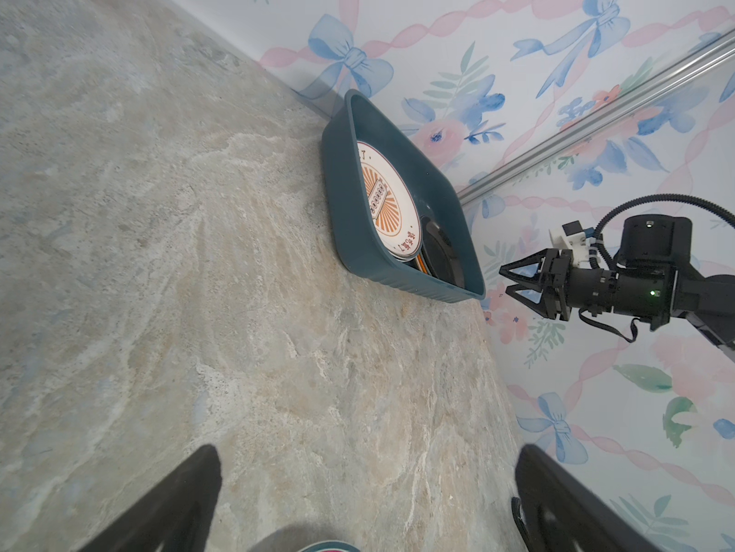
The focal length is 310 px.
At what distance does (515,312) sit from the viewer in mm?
769

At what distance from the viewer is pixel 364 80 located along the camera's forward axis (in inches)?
19.34

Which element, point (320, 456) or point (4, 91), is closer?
point (4, 91)

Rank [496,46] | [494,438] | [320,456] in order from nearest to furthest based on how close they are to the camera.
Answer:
[320,456], [496,46], [494,438]

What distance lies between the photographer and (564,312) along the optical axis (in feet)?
1.543

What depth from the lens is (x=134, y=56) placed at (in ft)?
0.876

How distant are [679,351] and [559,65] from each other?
0.549 m

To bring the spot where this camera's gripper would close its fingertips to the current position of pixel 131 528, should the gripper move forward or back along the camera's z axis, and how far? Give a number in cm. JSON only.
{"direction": "back", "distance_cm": 3.2}

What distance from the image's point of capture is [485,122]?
64.4cm

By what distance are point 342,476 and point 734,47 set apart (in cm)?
93.9

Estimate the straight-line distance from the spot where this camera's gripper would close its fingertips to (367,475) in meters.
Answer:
0.246

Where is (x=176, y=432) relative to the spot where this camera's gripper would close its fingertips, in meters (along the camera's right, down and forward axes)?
(-0.121, 0.040, 0.102)

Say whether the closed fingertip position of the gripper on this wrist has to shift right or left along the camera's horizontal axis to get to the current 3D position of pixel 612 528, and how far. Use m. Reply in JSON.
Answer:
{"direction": "right", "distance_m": 0.050}

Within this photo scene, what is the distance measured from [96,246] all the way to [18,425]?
9.8 centimetres

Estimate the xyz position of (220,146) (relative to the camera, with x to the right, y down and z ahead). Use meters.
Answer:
(-0.142, -0.117, 0.303)

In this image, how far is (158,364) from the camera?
0.201 metres

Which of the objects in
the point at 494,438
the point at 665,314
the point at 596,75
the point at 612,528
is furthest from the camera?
the point at 596,75

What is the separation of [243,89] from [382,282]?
0.885ft

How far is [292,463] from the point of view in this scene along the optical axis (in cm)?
24.6

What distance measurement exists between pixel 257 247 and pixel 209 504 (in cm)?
23.5

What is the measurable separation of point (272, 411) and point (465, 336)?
45.6cm

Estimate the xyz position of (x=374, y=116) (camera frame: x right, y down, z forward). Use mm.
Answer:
(10, -218, 460)

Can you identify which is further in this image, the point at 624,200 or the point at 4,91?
the point at 624,200

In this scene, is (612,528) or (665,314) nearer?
(612,528)

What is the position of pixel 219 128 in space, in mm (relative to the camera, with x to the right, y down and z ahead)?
(-146, -135, 310)

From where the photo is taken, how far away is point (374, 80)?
49.6 centimetres

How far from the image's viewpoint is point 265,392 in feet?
0.821
